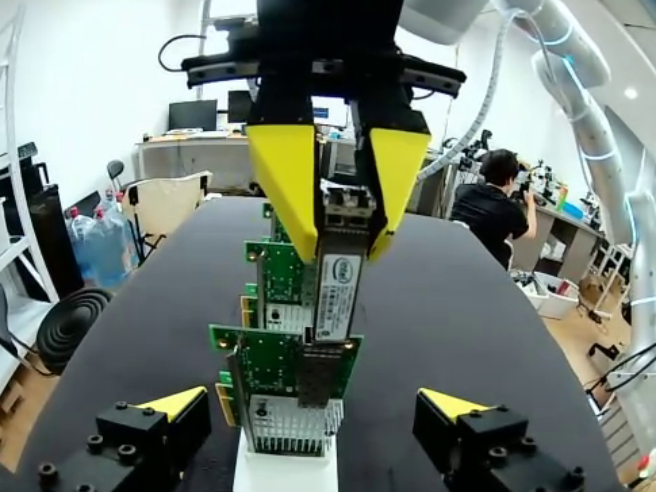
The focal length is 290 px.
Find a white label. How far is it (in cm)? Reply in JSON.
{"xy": [341, 269], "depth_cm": 8.4}
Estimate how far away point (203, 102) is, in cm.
238.4
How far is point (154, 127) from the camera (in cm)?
236.8
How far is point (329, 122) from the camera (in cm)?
247.4
